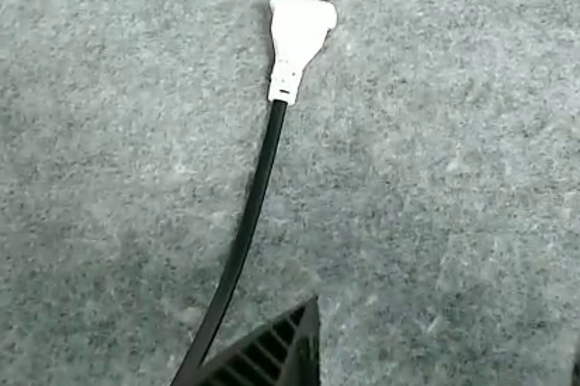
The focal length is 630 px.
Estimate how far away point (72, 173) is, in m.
0.230
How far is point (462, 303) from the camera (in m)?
0.205
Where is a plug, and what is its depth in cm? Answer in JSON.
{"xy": [304, 21], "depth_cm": 23.0}
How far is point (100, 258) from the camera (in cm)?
22.0
